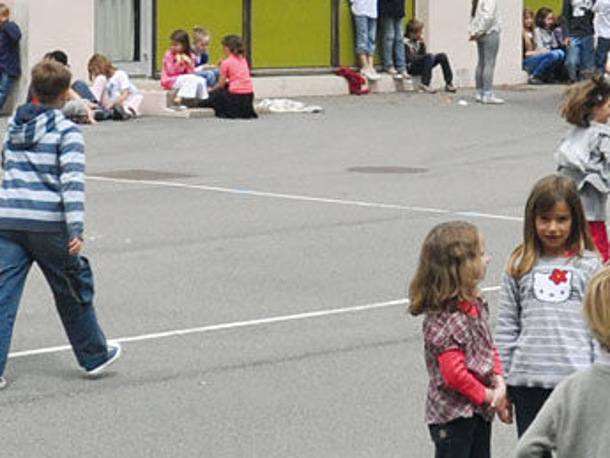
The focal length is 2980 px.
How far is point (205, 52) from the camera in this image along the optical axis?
31448mm

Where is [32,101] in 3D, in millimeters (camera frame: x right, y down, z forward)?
(-1109, -524, 12547)

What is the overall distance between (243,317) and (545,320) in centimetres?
660

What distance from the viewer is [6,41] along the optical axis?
30.1 metres

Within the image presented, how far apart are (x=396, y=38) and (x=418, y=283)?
84.3 ft

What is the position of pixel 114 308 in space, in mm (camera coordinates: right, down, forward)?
(-951, 402, 15286)

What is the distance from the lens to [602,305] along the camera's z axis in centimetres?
668

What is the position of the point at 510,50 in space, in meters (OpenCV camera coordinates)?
(2.39, -2.09, 34.93)

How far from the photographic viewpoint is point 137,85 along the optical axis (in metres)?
31.7

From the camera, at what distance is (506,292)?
8.47 metres

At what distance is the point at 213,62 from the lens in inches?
1334

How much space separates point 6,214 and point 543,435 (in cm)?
602

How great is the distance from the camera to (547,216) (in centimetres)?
843

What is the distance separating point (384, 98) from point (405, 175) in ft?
32.0

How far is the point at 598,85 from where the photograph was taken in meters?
13.7

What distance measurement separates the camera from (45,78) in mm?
12397
